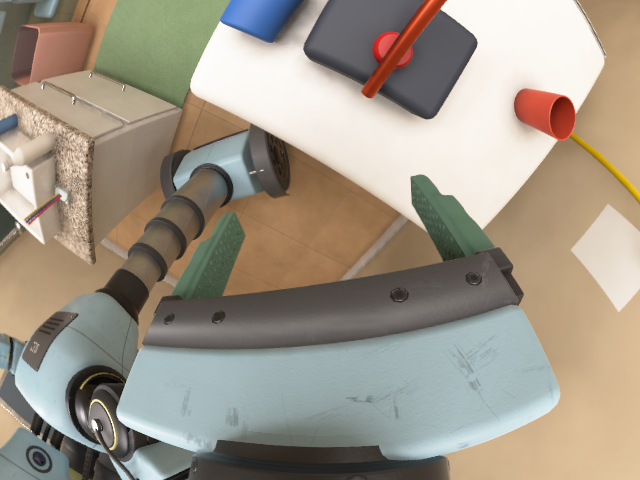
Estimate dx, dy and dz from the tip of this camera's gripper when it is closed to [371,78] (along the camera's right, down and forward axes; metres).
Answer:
(0.053, -0.149, 0.068)

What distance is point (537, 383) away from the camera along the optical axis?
29 millimetres

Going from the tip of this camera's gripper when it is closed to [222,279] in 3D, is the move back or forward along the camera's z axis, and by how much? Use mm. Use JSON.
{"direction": "back", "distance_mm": 27}

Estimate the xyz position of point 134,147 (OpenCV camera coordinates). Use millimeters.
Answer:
(-774, -386, 788)

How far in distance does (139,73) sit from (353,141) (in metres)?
1.370

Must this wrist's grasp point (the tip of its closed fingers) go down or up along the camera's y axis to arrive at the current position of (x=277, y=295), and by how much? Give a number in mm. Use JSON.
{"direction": "down", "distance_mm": 36}

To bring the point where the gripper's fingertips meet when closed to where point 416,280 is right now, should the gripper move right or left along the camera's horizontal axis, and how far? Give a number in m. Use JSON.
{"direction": "right", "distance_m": 0.024}

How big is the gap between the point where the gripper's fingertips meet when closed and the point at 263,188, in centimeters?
85.5

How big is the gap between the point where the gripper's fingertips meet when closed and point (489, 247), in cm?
9.9

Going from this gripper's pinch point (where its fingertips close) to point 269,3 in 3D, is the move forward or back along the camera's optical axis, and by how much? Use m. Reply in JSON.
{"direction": "forward", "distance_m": 0.026}

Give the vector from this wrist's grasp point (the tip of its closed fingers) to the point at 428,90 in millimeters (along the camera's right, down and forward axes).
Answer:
(124, -152, 82)

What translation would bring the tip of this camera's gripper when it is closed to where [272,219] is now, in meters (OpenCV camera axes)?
(-0.279, -0.099, 1.282)

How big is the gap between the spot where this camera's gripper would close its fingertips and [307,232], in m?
1.333

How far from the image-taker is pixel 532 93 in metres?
0.232

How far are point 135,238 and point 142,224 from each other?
0.190 metres

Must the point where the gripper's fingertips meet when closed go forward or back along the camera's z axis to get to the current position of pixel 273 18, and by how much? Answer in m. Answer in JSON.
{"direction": "forward", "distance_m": 0.044}

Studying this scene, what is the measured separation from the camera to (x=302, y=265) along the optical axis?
64.46 inches

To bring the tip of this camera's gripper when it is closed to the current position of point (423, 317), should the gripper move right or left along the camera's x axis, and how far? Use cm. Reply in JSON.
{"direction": "right", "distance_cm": 2.2}

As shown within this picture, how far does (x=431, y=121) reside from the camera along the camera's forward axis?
1.037ft

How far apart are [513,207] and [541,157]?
1.594 ft
